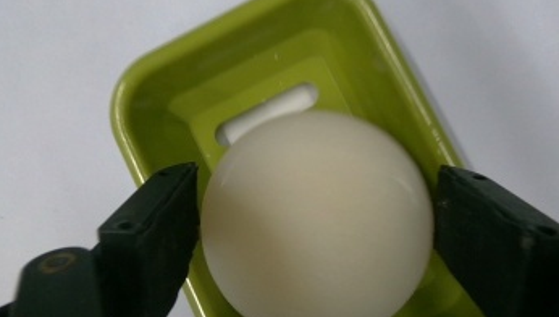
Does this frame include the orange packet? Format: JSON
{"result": false}
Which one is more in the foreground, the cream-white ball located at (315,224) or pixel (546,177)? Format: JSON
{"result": "cream-white ball located at (315,224)"}
